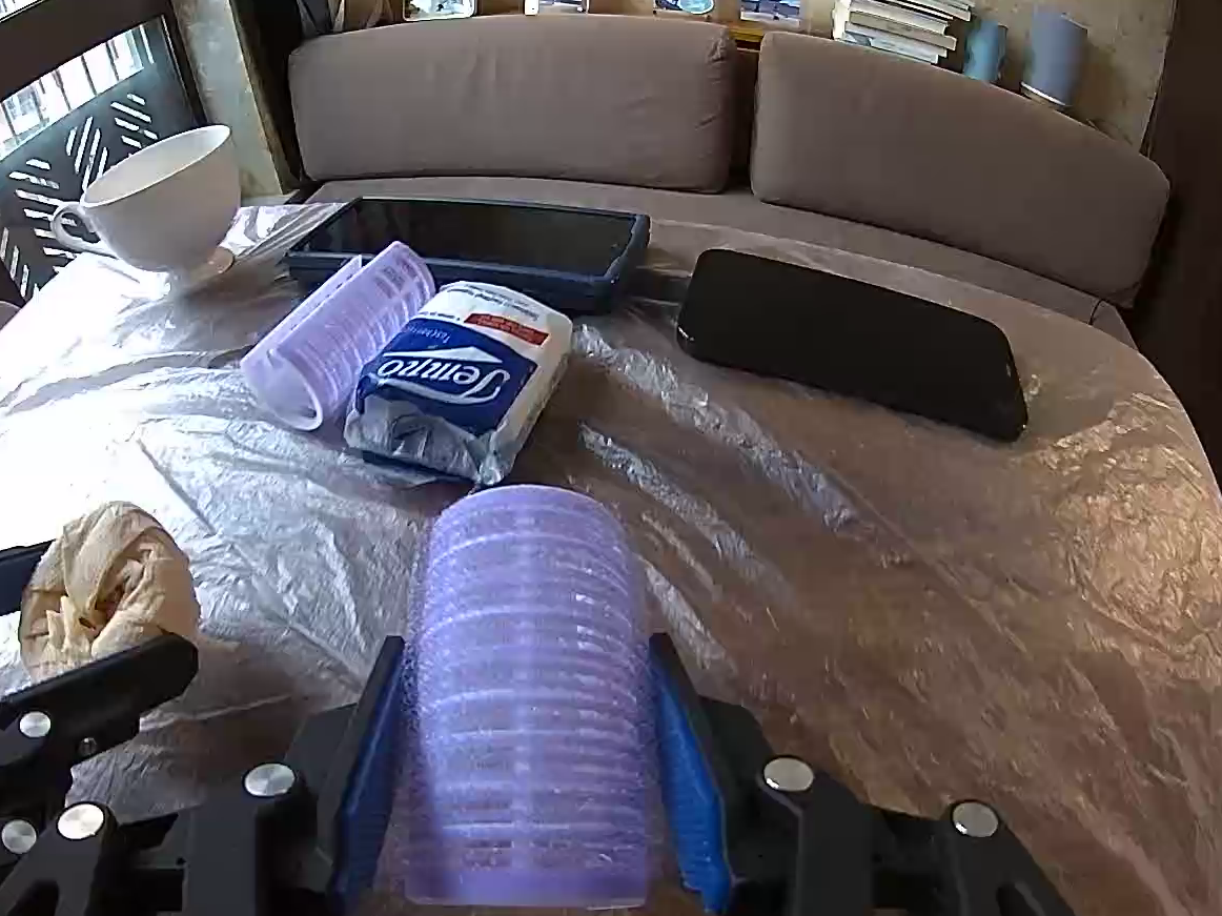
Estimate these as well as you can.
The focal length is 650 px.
- Put a dot at the midpoint of the black phone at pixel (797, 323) and the blue-and-white tissue pack: is the blue-and-white tissue pack to the dot's right or left?
= left
- Which way would you flick the black phone, right or left from the camera's view, to widen its gap to the blue-and-white tissue pack?
= right
